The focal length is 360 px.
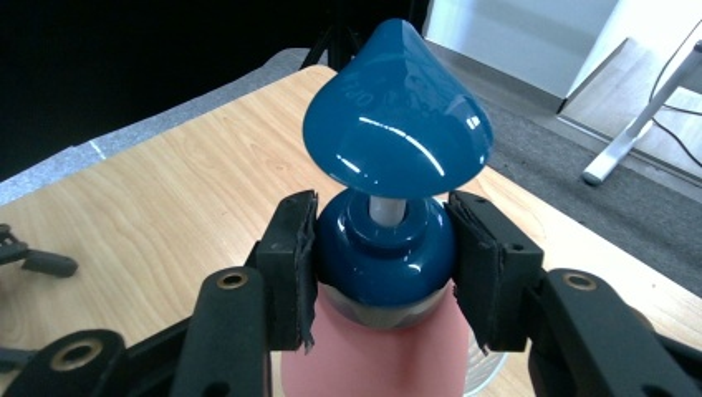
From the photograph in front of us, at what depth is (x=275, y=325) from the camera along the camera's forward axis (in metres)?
0.07

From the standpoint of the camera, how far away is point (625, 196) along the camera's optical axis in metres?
1.26

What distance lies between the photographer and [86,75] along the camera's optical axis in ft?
3.55

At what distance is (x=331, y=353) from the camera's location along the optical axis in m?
0.09

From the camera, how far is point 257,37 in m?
1.41

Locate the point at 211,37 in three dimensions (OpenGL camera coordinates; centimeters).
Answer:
(-49.7, 57.5, -127.9)

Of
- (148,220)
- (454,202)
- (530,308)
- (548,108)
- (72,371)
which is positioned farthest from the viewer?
(548,108)

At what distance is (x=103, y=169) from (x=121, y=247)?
0.13 m

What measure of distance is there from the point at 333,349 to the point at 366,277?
0.03 meters

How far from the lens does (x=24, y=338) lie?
0.32 m

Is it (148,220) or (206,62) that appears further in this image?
(206,62)

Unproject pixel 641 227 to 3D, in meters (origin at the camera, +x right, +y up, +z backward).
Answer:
(0.961, -0.097, -1.178)

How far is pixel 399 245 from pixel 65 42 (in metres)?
1.31

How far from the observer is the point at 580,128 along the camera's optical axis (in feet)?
4.84

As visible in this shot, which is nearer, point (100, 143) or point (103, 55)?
point (103, 55)

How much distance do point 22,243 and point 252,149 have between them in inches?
9.95

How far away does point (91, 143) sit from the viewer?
139.6cm

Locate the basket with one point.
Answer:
(485, 364)
